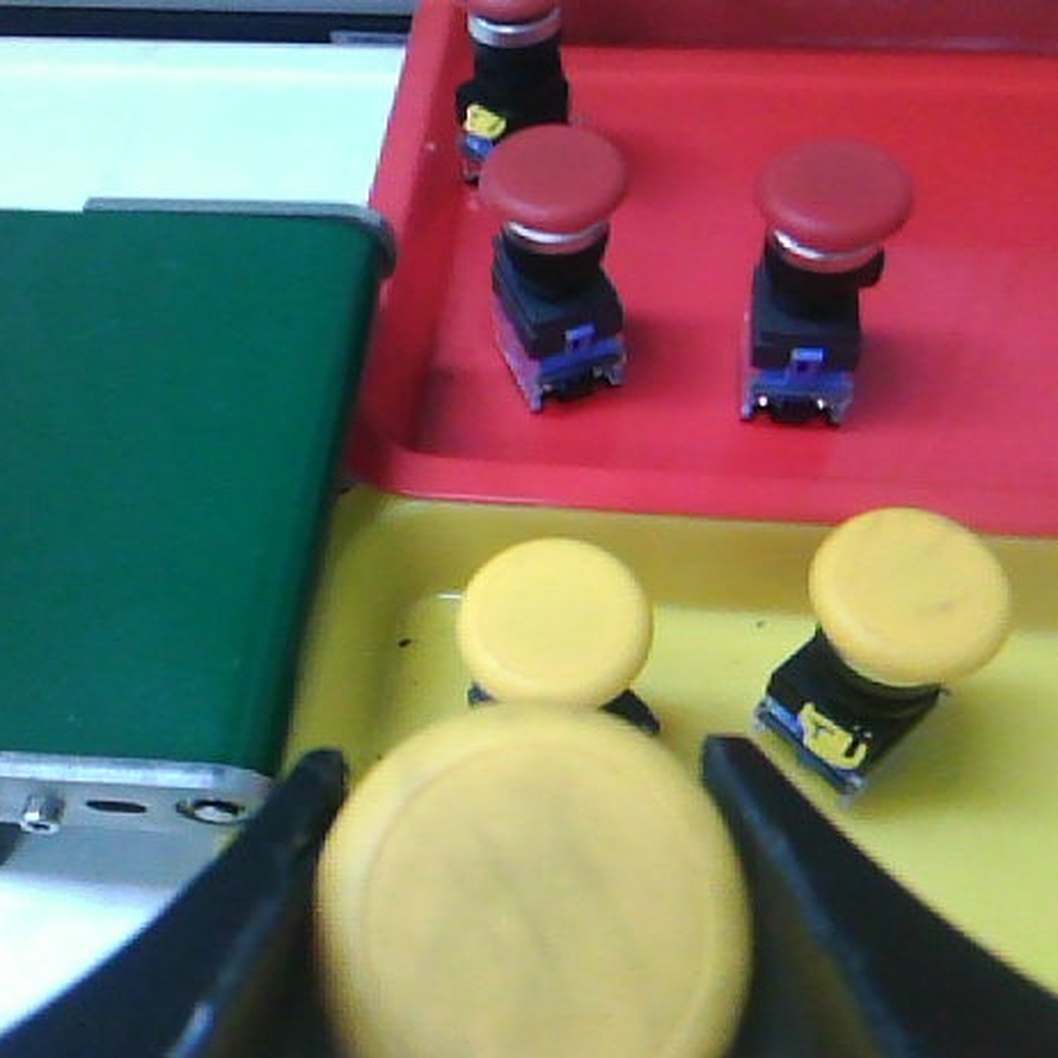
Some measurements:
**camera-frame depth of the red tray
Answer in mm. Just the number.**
339

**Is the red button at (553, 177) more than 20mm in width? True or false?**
True

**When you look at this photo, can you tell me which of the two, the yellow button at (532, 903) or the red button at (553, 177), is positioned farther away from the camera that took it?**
red button

